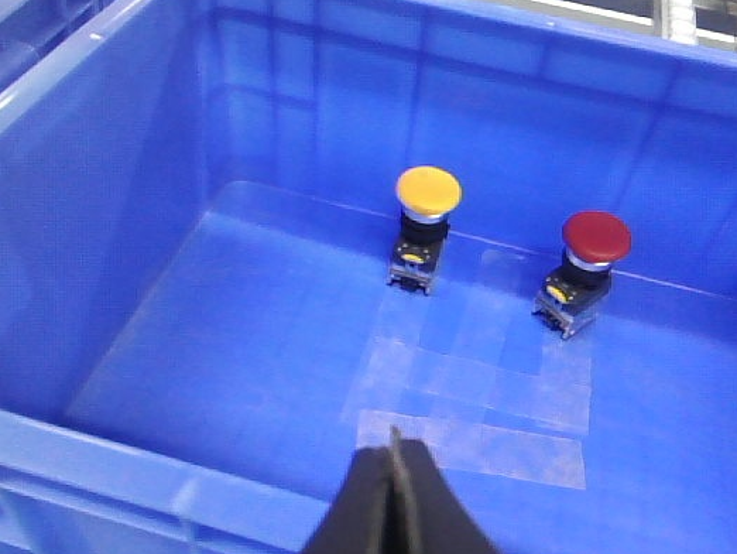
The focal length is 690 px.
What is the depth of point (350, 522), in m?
0.087
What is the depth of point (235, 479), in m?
0.185
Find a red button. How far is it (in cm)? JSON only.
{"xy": [596, 236], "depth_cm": 39.5}
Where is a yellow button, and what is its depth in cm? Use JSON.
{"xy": [428, 191], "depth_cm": 40.6}
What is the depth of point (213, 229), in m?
0.478
